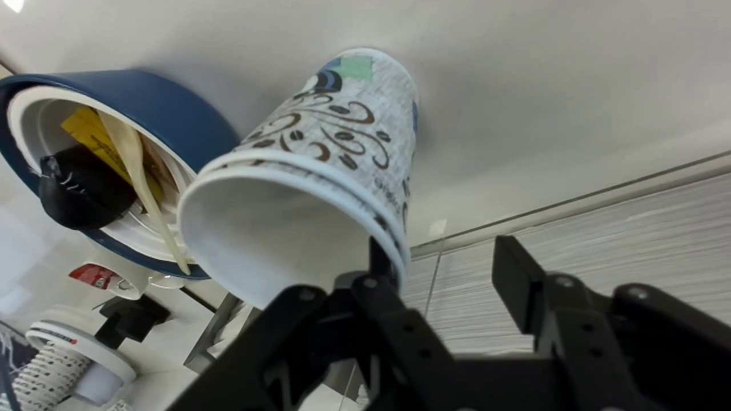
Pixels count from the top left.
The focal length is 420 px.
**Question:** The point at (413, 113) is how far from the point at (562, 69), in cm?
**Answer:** 7.4 centimeters

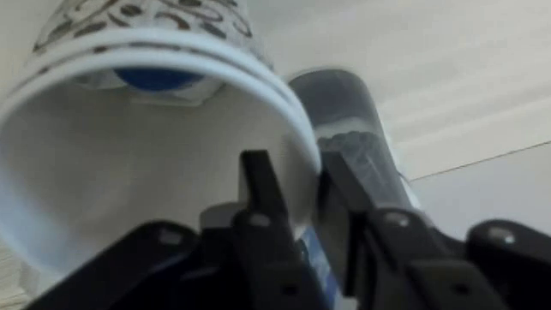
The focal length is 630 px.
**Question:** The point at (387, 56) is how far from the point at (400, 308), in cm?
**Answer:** 20.1 centimeters

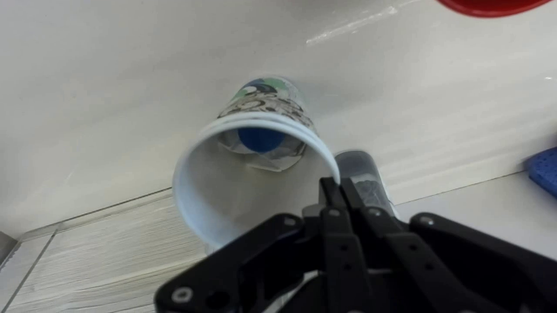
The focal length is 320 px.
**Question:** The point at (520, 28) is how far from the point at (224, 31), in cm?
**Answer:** 22.2 centimeters

